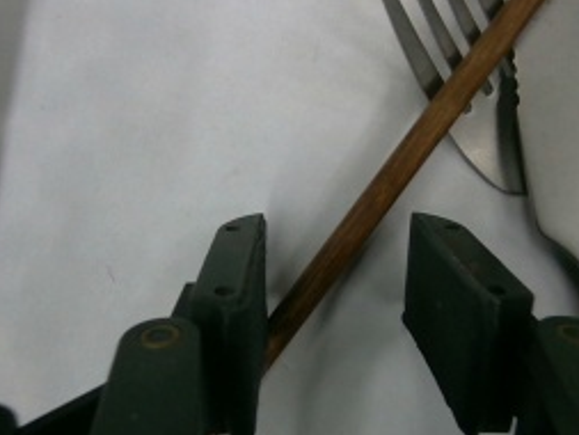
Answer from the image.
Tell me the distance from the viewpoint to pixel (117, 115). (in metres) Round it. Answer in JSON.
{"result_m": 0.11}
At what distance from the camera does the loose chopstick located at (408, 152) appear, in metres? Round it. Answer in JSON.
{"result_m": 0.10}
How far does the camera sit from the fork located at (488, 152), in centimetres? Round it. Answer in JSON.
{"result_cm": 11}
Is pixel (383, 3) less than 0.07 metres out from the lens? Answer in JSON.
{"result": false}
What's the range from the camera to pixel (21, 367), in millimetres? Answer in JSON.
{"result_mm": 120}
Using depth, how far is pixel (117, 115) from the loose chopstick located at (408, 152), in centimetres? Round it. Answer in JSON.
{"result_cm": 7}
